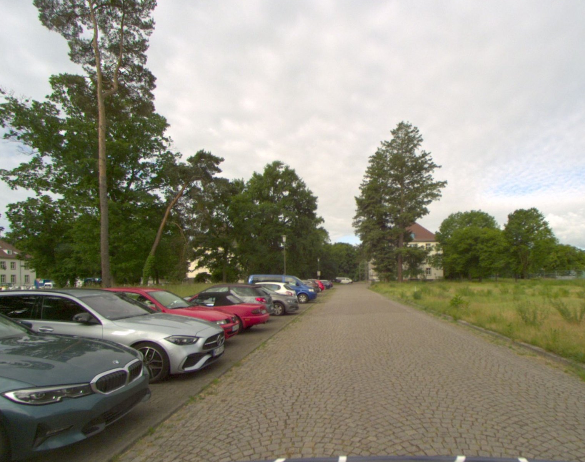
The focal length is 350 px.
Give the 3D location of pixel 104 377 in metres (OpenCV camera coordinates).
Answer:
(-1.91, 1.53, 3.78)

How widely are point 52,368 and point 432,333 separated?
8.56 m

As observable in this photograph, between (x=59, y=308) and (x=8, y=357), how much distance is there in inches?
86.0

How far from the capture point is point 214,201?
5169 cm

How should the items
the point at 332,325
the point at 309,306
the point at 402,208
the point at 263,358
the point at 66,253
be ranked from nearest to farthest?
1. the point at 263,358
2. the point at 332,325
3. the point at 309,306
4. the point at 402,208
5. the point at 66,253

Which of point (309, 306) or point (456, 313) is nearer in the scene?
point (456, 313)

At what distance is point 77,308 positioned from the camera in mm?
6143

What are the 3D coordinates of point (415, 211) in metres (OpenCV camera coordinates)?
(21.78, -3.48, 59.05)

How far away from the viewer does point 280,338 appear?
10385 mm

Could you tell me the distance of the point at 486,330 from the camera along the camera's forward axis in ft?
29.7

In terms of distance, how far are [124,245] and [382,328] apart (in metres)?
43.5

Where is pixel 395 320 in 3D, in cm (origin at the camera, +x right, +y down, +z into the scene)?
(385, 326, 1207)

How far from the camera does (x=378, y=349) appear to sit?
7.23m

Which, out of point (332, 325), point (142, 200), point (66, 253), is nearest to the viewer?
point (332, 325)

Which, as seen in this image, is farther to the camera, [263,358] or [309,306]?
[309,306]

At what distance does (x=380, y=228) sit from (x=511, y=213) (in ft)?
72.9

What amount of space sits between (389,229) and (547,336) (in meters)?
55.6

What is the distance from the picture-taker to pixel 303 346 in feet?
28.2

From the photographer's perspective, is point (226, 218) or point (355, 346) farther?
point (226, 218)

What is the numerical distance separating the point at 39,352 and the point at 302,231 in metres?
71.1

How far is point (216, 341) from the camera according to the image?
6198 millimetres

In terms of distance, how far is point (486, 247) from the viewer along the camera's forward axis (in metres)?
58.3

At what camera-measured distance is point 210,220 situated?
4996 cm
